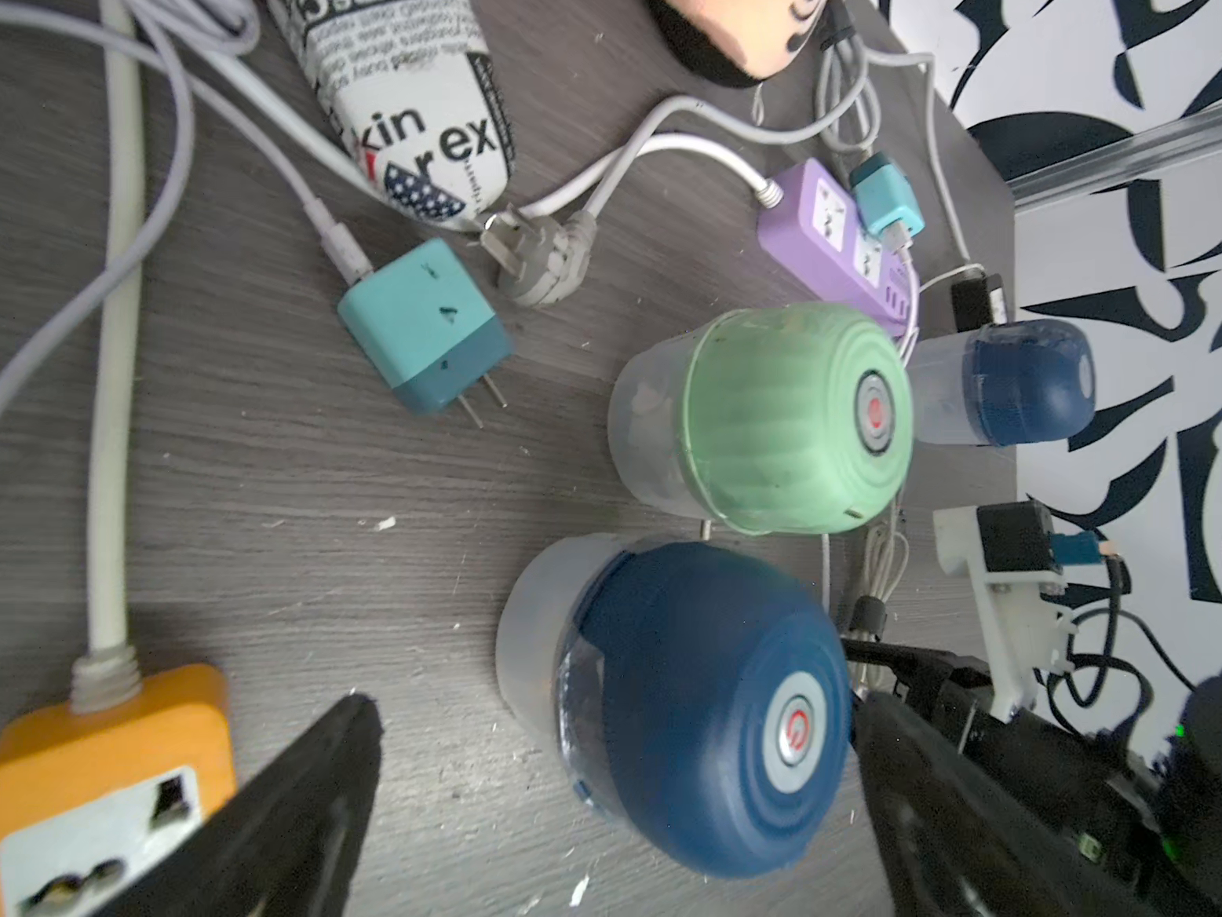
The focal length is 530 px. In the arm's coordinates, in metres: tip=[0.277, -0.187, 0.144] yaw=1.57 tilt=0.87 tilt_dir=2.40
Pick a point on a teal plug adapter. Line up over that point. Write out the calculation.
Teal plug adapter: at (422, 326)
Spot straight below the gripper: (394, 615)
Error right in the picture: about -0.004 m
Error up in the picture: about 0.092 m
Picture right, in the arm's axes = (cos(yaw), sin(yaw)) = (cos(1.57), sin(1.57)) = (0.001, 1.000)
Picture up, in the arm's axes = (-sin(yaw), cos(yaw)) = (-1.000, 0.001)
Move = error right * picture right + error up * picture up = -0.004 * (0.001, 1.000) + 0.092 * (-1.000, 0.001) = (-0.092, -0.004) m
Goal = tip + move = (0.277, -0.187) + (-0.092, -0.004) = (0.185, -0.191) m
Distance to move = sqrt((-0.092)^2 + (-0.004)^2) = 0.092 m
Lined up before moving (within 0.02 m)? 0.092 >= 0.02, so no
